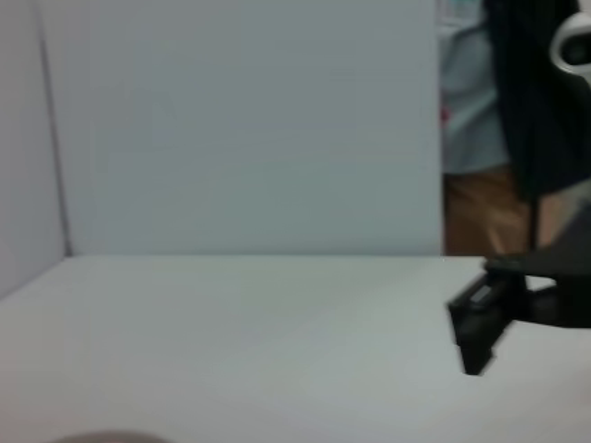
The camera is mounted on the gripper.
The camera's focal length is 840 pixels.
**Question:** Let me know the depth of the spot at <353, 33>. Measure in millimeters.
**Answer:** 812

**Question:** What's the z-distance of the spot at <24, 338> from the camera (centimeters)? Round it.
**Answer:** 68

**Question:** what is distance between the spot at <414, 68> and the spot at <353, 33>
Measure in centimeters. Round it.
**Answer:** 7

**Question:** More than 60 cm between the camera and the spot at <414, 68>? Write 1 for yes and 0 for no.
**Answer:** 1

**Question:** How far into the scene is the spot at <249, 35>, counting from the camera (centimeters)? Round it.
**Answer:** 83

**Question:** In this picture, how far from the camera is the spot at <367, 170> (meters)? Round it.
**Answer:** 0.84

